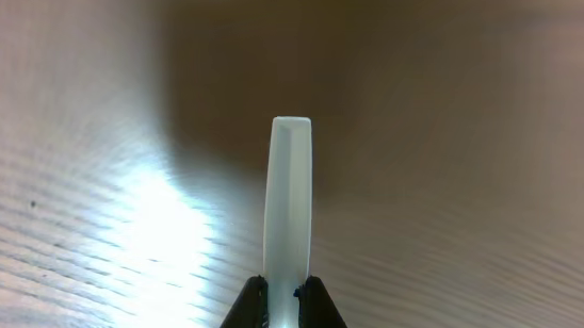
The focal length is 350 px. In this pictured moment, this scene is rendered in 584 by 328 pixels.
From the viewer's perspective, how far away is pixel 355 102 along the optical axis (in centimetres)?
12.7

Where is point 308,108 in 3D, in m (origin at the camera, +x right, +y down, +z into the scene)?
(0.006, -0.020, 0.124)

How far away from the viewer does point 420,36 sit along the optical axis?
123 mm

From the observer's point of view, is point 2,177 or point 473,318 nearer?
point 2,177

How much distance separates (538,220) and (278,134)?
0.138 m

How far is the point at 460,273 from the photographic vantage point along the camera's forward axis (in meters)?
0.161

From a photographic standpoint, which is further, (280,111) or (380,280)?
(380,280)

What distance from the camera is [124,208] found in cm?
12.3

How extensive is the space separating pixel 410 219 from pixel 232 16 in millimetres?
105

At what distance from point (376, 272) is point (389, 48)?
93 millimetres

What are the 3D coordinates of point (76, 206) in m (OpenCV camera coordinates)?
(-0.077, 0.015, 0.120)

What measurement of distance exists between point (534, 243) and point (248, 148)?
0.141 meters

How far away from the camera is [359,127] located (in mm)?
130

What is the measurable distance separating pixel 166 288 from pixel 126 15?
10.1 cm

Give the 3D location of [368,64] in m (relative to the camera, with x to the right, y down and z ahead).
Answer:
(0.026, -0.035, 0.123)

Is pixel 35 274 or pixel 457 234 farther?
pixel 457 234

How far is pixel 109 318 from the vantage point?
136 mm

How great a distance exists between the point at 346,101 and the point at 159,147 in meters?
0.068

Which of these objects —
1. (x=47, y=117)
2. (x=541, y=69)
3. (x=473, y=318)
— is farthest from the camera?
(x=473, y=318)

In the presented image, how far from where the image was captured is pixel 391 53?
0.404 feet

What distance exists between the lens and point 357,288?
15.4 centimetres

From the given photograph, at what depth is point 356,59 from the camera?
0.122m

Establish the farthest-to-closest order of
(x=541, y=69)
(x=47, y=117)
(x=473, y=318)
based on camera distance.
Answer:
(x=473, y=318) → (x=541, y=69) → (x=47, y=117)
